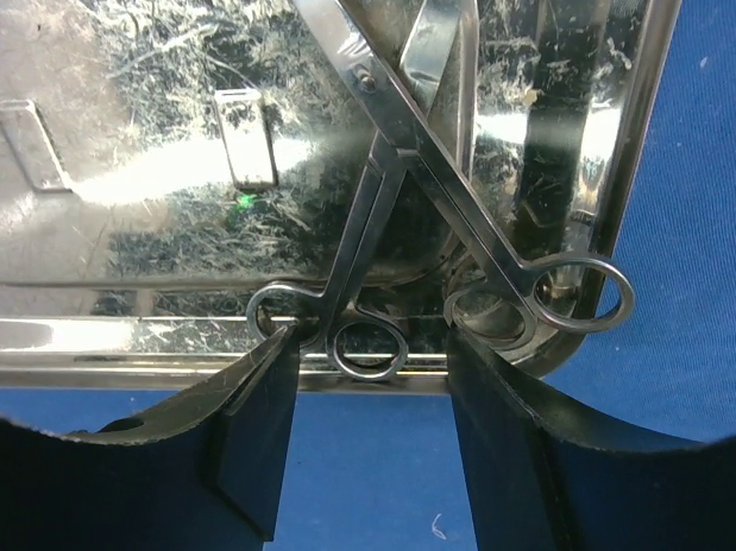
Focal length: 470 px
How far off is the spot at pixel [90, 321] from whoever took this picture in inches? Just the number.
6.2
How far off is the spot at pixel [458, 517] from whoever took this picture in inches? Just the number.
7.8
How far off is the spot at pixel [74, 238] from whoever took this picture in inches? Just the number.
5.5
